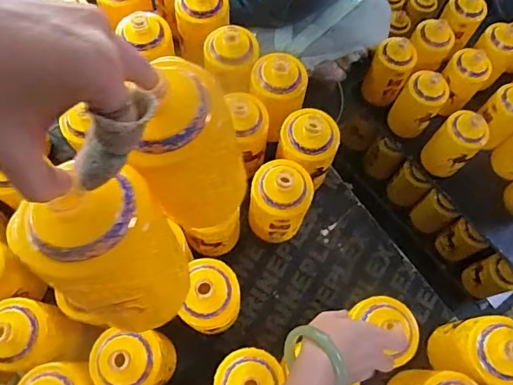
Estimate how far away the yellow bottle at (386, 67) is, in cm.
105.4
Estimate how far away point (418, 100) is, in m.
1.00
